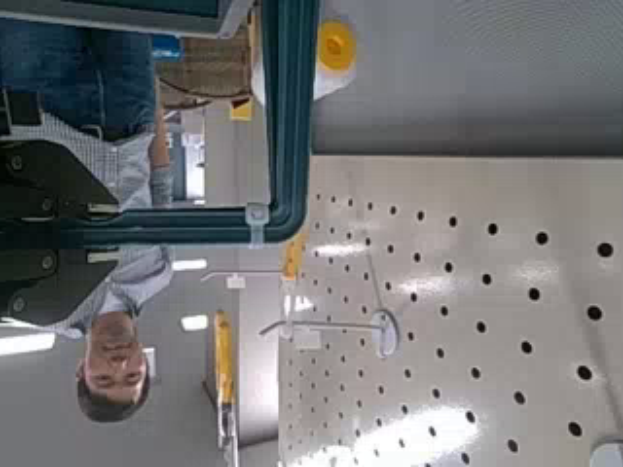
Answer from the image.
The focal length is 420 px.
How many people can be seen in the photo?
One person

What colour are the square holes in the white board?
The holes in the board are round, not square, and they look black.

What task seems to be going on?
It looks like items are being hung on or taken off the hooks of a pegboard.

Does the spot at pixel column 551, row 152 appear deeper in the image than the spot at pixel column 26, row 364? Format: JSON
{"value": false}

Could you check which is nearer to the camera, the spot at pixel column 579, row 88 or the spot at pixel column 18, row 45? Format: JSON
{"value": "spot at pixel column 579, row 88"}

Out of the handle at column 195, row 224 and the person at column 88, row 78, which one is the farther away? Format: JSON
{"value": "person"}

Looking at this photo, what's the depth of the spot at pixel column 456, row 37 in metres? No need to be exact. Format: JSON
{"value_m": 0.30}

